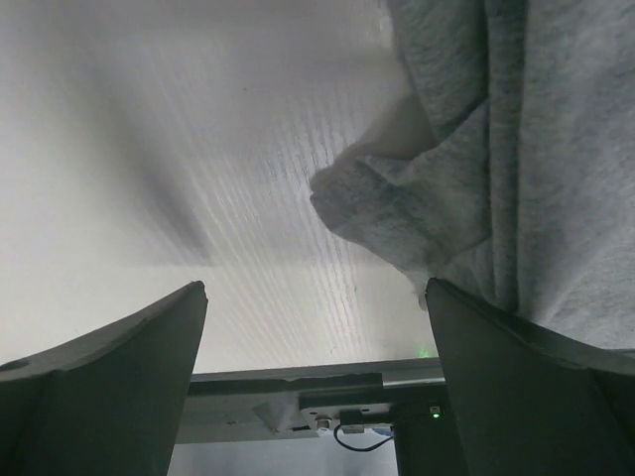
The depth at pixel (416, 334) is 228 millimetres.
From the lens, pixel (41, 259) is about 169 millimetres away.
The camera is separated from pixel (376, 422) by 315 millimetres.
Between pixel (467, 201) and pixel (403, 313), the more distant from the lens is pixel (403, 313).
Between pixel (197, 246) and pixel (179, 123), the one closer to the camera is pixel (179, 123).
The straight-line distance between pixel (467, 201) and pixel (403, 313) is 107 millimetres.
